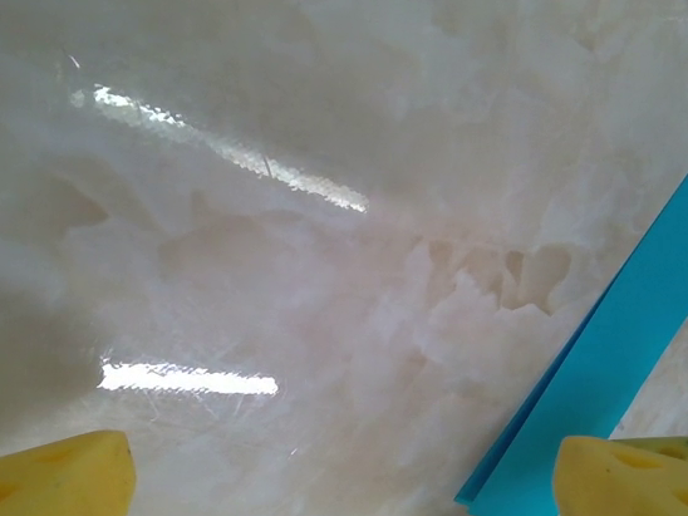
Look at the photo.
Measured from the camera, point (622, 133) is 0.175 m away.
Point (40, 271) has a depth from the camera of 0.091 m.
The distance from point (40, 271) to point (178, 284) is 0.026 m.
